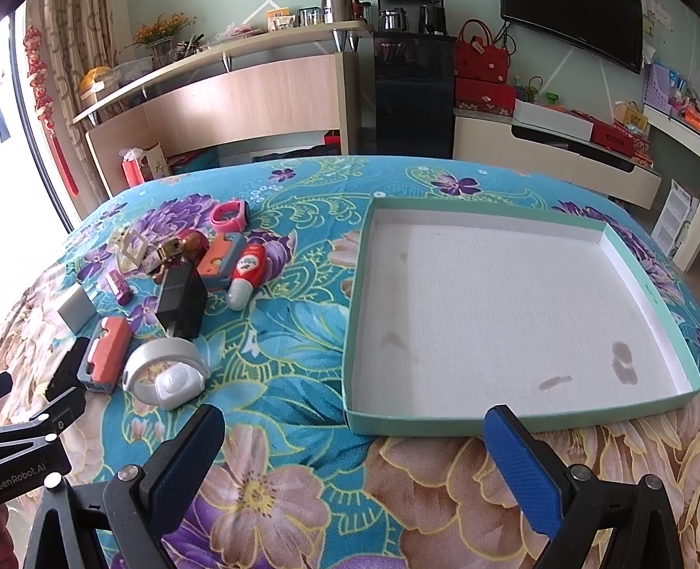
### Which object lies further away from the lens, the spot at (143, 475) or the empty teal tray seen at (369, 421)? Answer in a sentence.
Measured from the camera, the farther of the spot at (143, 475) and the empty teal tray seen at (369, 421) is the empty teal tray seen at (369, 421).

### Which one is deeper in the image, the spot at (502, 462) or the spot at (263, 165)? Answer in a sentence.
Comparing how far the spot at (263, 165) and the spot at (502, 462) are from the camera, the farther is the spot at (263, 165).

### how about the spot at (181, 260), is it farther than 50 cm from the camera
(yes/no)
no

